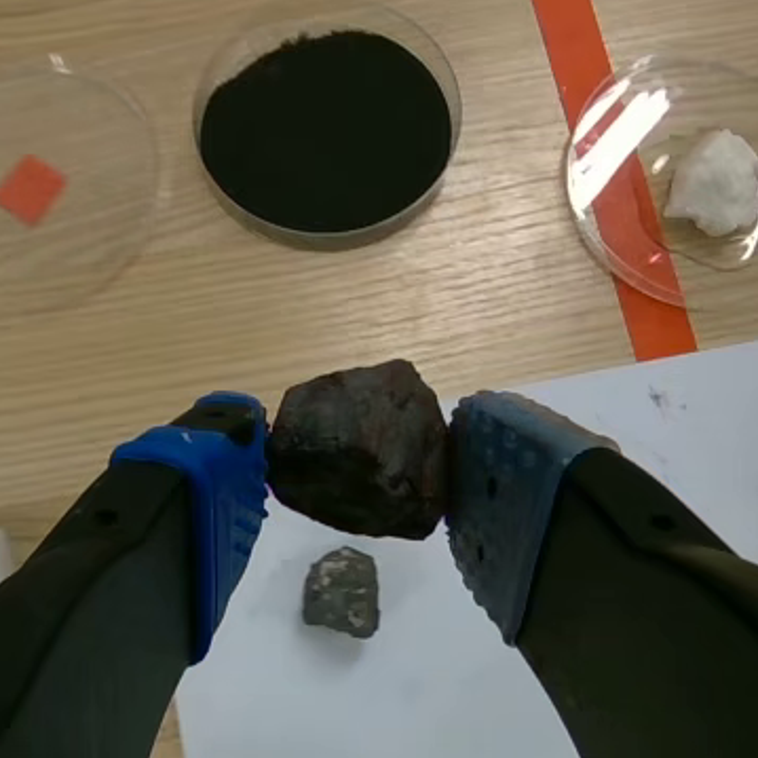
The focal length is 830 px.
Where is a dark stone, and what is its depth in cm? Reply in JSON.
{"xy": [357, 444], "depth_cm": 13.7}
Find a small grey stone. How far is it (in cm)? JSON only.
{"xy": [345, 581], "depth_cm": 23.0}
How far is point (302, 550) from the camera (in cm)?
25.0
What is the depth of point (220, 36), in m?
0.291
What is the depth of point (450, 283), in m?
0.267
